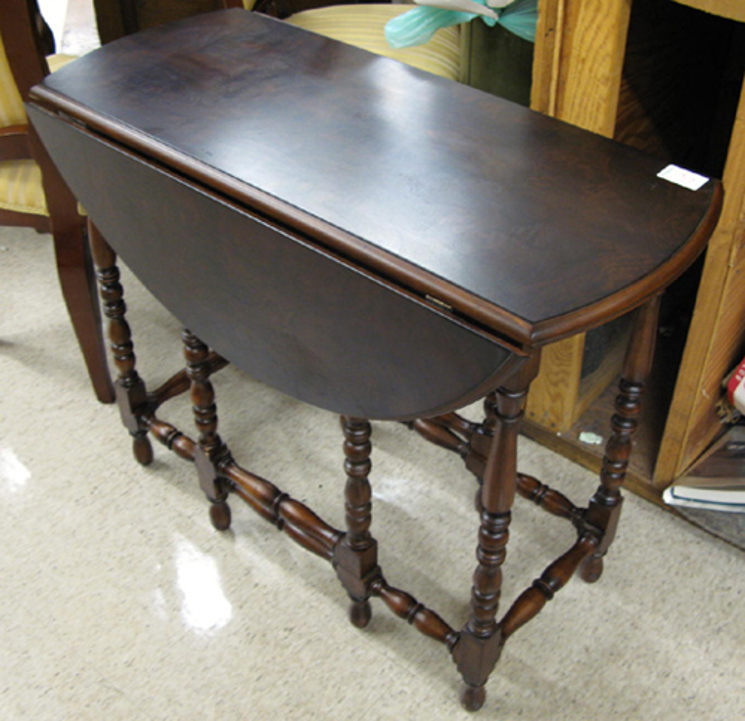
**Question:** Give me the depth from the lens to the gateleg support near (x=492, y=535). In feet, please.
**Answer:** approx. 5.8 ft

